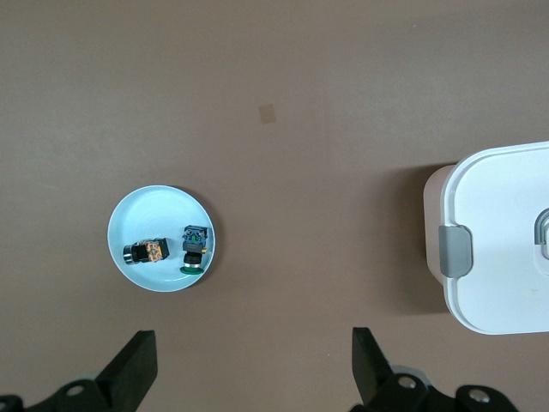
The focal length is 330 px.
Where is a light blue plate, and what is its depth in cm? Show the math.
Pixel: (151, 212)
Edges: (107, 238), (214, 238)
Size in pixels = 214 - 107 = 107 px
True size ≈ 18.5 cm
Depth = focal length × true size / size in pixels = 330 × 18.5 / 107 = 57.1 cm
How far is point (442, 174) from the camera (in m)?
0.461
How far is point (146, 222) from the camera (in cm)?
57.2
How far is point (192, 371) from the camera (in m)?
0.607
